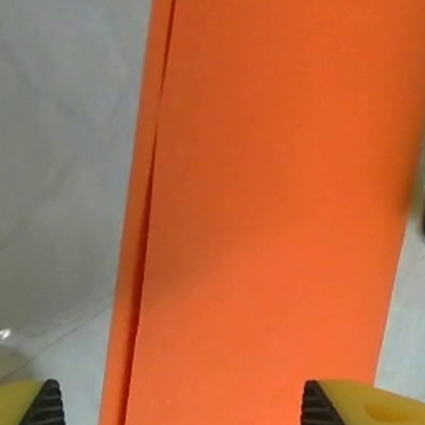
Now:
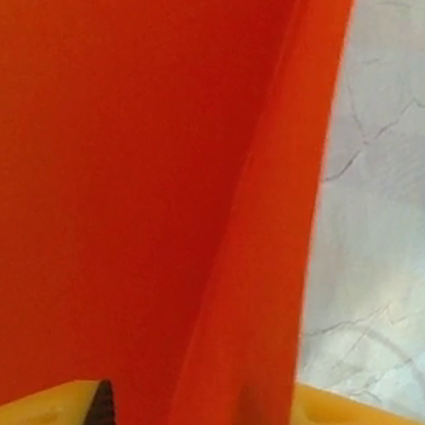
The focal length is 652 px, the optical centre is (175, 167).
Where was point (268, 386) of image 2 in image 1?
on the gripper
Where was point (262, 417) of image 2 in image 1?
on the gripper
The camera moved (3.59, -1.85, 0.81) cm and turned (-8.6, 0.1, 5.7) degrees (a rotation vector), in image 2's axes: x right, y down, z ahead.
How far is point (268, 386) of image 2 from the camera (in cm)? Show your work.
Same point in image 1: it moves with the camera, so can't triangulate
Depth by eye ~ 8.6 cm
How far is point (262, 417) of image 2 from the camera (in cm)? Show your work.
Same point in image 1: it moves with the camera, so can't triangulate
Depth by eye ~ 8.3 cm
